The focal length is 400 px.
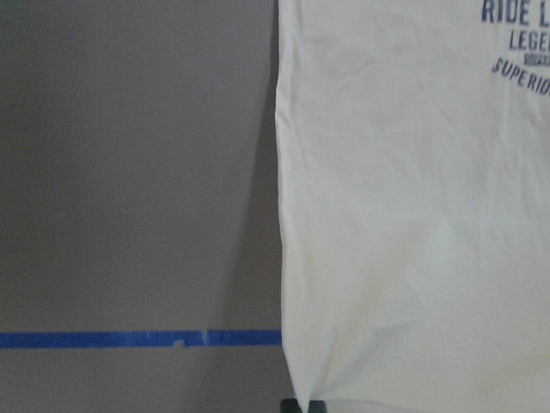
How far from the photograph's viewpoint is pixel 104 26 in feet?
0.81

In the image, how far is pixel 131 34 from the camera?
24.7 cm

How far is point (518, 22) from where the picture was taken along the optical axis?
268mm

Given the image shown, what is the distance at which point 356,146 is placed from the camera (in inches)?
10.50

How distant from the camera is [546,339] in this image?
28.4 cm

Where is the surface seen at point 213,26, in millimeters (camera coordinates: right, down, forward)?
(-39, -115, 251)

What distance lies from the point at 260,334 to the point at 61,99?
194 millimetres

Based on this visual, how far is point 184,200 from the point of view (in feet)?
0.84

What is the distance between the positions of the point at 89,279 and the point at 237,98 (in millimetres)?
148

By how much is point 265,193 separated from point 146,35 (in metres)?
0.12

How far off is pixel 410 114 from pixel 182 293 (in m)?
0.19

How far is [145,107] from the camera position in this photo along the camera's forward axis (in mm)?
251

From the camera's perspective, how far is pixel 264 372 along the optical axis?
0.865 ft

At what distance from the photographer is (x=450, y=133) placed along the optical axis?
10.62 inches

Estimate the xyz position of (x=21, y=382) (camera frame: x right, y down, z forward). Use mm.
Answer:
(-160, 110, 251)

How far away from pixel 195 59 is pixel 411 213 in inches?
6.86

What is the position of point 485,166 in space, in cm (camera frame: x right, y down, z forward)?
(14.4, -2.9, 27.4)

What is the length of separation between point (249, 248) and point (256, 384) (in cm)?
9.0
